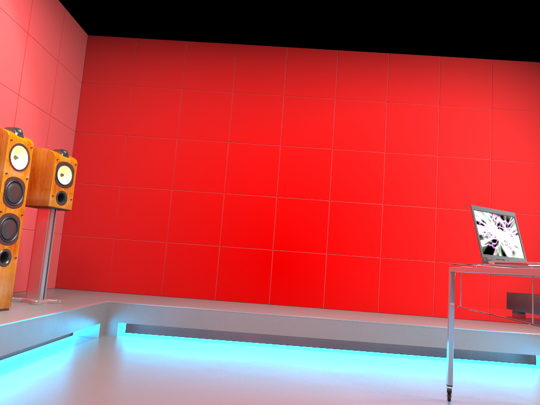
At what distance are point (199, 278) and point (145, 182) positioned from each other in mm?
1050

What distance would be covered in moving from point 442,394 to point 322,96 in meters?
2.93

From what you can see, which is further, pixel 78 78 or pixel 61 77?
pixel 78 78

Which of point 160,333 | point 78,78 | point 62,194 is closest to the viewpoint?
point 62,194

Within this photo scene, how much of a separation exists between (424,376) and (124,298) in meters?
2.40

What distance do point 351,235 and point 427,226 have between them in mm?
717

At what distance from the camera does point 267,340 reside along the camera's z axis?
12.0 ft

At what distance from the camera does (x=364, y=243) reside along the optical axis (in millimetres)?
4352

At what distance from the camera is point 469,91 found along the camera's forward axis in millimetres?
4522

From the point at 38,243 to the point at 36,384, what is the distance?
1279mm

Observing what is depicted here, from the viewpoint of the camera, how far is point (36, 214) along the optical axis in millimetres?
3930

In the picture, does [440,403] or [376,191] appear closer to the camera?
[440,403]

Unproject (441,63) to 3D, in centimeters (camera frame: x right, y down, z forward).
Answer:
(167, -136, 457)

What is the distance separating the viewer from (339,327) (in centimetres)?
348

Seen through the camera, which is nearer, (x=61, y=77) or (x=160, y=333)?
(x=160, y=333)

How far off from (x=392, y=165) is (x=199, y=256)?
202 cm

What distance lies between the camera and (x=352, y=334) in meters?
3.47

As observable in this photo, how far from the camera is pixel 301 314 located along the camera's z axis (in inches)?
144

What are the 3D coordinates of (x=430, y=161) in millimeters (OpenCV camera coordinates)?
(1525, -388, 4441)

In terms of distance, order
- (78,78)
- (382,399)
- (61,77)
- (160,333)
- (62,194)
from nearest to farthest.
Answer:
(382,399) < (62,194) < (160,333) < (61,77) < (78,78)

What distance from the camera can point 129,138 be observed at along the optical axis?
4.53 m

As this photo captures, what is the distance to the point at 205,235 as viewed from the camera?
4.39 metres

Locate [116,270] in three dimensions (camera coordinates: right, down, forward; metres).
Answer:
(-1.43, 0.64, 4.36)
